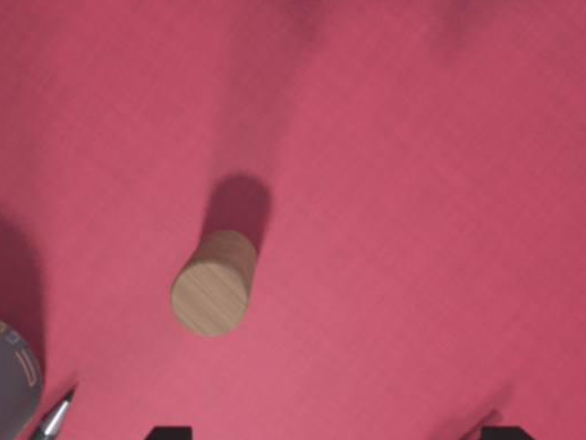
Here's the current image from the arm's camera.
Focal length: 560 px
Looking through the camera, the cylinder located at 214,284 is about 7.5 inches away.
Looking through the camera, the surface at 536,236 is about 9.8 inches away.
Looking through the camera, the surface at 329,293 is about 9.9 inches away.
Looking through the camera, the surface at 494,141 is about 9.5 inches away.
